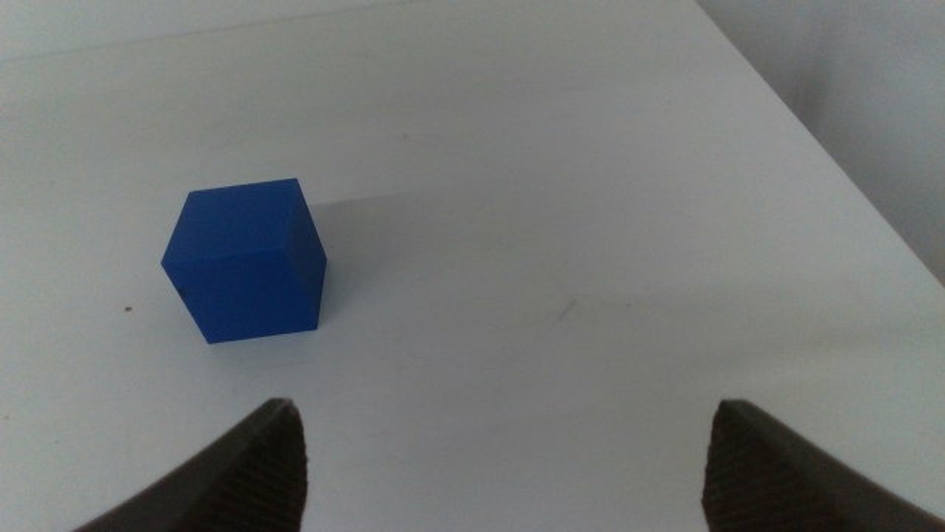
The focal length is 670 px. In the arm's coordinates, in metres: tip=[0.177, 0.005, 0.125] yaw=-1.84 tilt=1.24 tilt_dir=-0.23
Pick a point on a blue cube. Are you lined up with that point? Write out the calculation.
Blue cube: pixel (247, 262)
Where the gripper would land if lowered straight down: below the picture
Offset right in the picture ~ -0.108 m
Offset up in the picture ~ 0.142 m
Picture right, in the arm's axes = (cos(yaw), sin(yaw)) = (cos(-1.84), sin(-1.84)) = (-0.266, -0.964)
Picture up, in the arm's axes = (-sin(yaw), cos(yaw)) = (0.964, -0.266)
Move = offset right * picture right + offset up * picture up = -0.108 * (-0.266, -0.964) + 0.142 * (0.964, -0.266) = (0.166, 0.066) m
New position = tip + move = (0.177, 0.005) + (0.166, 0.066) = (0.343, 0.071) m
Distance to move = sqrt(0.166**2 + 0.066**2) = 0.179 m
Lined up (within 0.02 m)? 0.179 >= 0.02, so no
